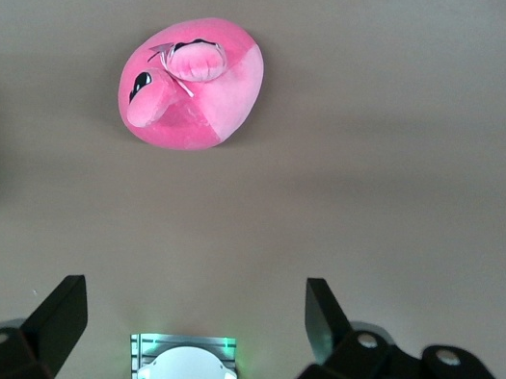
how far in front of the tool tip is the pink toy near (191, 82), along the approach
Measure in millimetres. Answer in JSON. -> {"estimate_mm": 227}
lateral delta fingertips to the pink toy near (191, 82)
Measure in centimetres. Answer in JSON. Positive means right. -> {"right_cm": -2.1}
